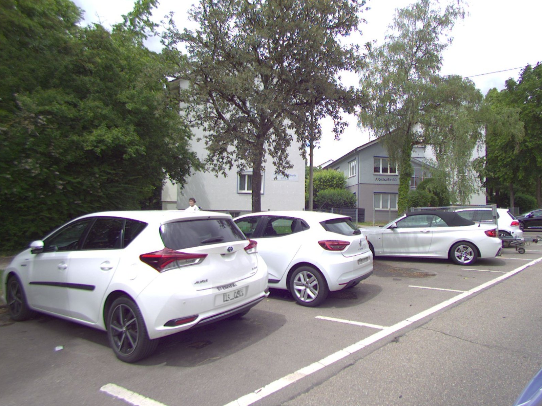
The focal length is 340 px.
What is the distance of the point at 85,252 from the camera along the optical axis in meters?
3.91

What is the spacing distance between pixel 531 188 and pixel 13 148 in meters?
53.9

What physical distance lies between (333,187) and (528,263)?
26.2m

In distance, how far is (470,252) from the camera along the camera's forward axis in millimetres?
8529

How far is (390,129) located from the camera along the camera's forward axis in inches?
972

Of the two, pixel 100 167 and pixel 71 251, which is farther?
pixel 100 167

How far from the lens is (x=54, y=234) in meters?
4.70

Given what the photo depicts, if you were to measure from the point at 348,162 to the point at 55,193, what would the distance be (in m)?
29.6

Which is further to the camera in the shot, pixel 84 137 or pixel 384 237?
pixel 84 137

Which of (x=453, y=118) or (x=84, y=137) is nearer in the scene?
(x=84, y=137)

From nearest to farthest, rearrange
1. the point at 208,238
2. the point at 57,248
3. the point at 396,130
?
the point at 208,238 → the point at 57,248 → the point at 396,130

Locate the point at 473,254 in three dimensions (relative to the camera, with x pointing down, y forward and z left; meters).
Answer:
(1.28, 8.44, -5.21)

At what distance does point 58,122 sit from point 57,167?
1.61 meters

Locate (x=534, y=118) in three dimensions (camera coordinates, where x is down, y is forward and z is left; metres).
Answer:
(-7.33, 29.28, -23.77)

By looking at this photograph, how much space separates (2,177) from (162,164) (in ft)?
15.8

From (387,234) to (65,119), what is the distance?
34.4ft

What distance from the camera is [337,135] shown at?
32.1 ft

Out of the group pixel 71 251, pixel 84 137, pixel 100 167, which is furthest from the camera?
pixel 100 167

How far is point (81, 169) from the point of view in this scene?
11.4m

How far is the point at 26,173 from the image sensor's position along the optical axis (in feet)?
34.8

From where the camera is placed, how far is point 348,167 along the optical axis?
1421 inches

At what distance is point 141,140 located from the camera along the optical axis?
12131 mm

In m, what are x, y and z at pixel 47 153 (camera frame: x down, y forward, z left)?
(-1.60, 11.50, 7.44)
